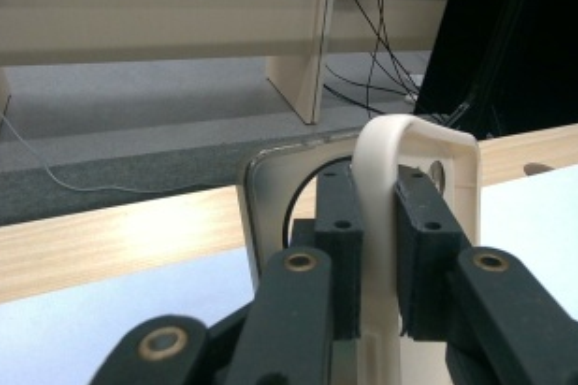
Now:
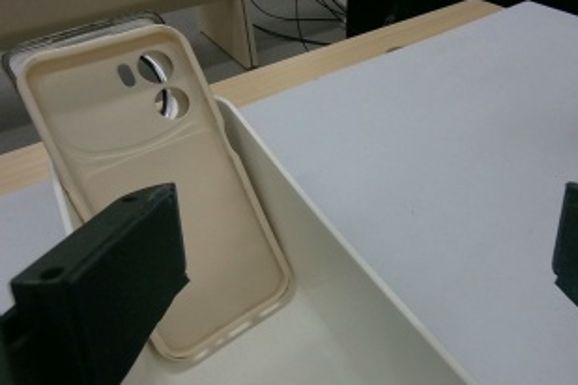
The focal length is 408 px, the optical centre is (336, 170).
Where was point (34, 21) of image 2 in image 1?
[122, 41]
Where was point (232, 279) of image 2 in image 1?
out of view
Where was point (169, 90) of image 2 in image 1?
hidden
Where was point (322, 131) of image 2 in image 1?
hidden
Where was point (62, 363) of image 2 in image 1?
on the gripper
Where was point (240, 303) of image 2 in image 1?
out of view
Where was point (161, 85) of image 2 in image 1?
hidden
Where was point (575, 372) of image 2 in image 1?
out of view
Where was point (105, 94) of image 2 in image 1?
hidden
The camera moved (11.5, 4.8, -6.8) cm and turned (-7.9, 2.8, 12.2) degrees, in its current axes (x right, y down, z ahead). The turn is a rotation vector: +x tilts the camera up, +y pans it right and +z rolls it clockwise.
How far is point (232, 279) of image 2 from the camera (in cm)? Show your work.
Same point in image 1: out of view, so can't triangulate
Depth by eye: about 23.2 cm
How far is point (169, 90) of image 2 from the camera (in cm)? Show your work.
Same point in image 1: hidden, so can't triangulate
Depth by eye: about 22.8 cm
